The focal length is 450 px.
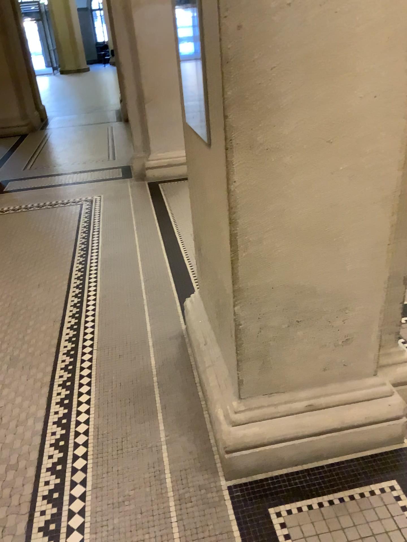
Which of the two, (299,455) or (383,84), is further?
(299,455)

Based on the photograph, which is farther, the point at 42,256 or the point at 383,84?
the point at 42,256

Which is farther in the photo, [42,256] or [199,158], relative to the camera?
[42,256]

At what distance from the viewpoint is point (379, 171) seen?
135cm

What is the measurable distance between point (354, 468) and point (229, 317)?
2.55 ft

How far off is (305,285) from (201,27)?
84 cm

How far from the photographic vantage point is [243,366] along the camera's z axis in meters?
1.63

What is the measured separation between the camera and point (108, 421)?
1996mm

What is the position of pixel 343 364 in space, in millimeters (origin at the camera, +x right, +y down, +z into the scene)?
(527, 371, 1685)

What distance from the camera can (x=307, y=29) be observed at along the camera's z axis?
1.13 metres

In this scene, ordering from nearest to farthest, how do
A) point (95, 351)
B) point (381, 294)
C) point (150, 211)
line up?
1. point (381, 294)
2. point (95, 351)
3. point (150, 211)

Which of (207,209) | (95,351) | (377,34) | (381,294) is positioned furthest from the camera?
(95,351)

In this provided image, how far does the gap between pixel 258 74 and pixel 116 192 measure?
3900mm

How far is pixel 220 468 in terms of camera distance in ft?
5.60

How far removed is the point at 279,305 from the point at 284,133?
56cm

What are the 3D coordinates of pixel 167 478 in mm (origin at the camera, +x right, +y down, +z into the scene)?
(-134, 814, 1717)

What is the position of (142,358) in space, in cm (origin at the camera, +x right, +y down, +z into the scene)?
(-32, 49, 239)

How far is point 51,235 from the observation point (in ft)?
13.1

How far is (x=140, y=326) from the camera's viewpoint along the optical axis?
2.65 meters

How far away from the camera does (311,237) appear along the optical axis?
141 cm

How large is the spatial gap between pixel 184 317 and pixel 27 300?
1119 millimetres

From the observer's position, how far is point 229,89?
1.17 m

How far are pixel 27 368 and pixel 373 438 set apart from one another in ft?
5.58
